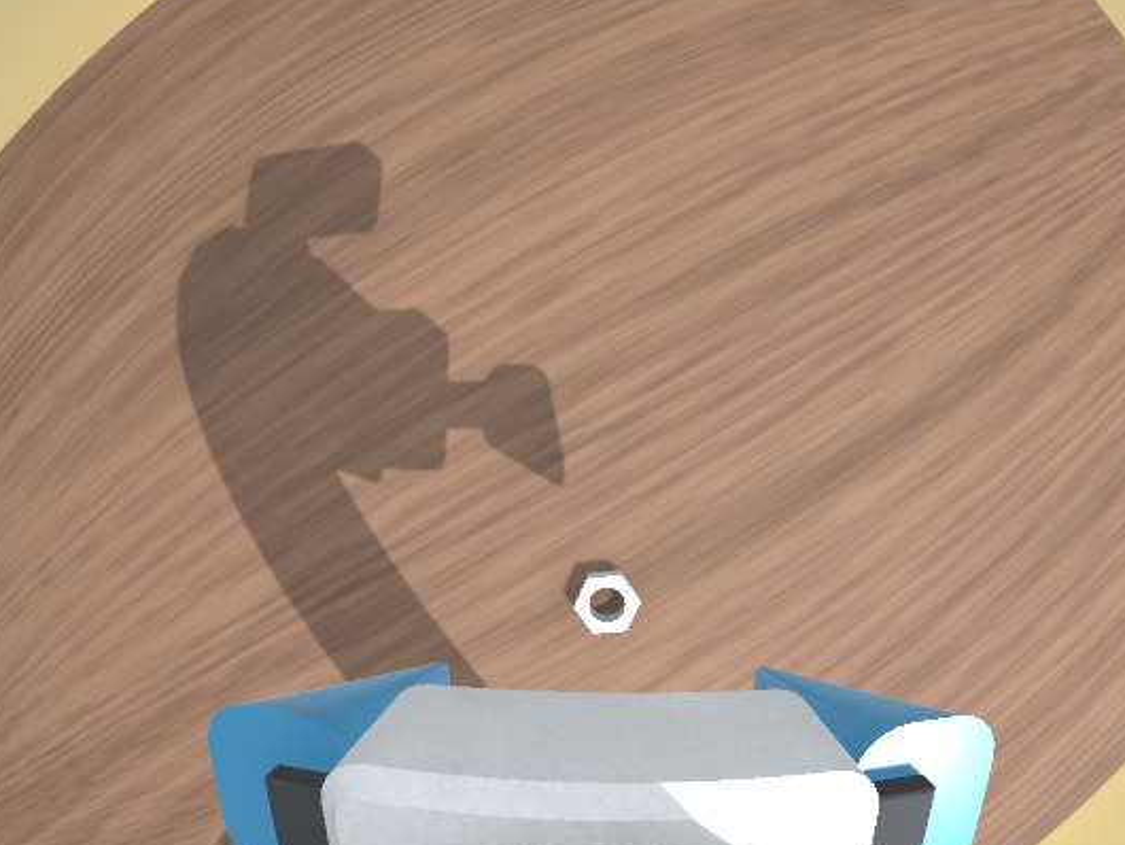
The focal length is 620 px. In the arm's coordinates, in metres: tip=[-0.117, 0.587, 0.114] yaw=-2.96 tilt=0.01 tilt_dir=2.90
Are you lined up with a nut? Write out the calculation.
Nut: at (616, 616)
Where the gripper would land: (600, 583)
Error right in the image ≈ 0.008 m
Error up in the image ≈ -0.014 m
Image right, in the arm's axes = (cos(yaw), sin(yaw)) = (cos(-2.96), sin(-2.96)) = (-0.984, -0.181)
Image up, in the arm's axes = (-sin(yaw), cos(yaw)) = (0.181, -0.984)
Move = error right · image right + error up · image up = 0.008 · (-0.984, -0.181) + (-0.014) · (0.181, -0.984) = (-0.010, 0.012) m
New position = tip + move = (-0.117, 0.587) + (-0.010, 0.012) = (-0.127, 0.599) m
Length of the move = √((-0.010)² + 0.012²) = 0.016 m
Lined up (within 0.02 m)? 0.016 < 0.02, so yes
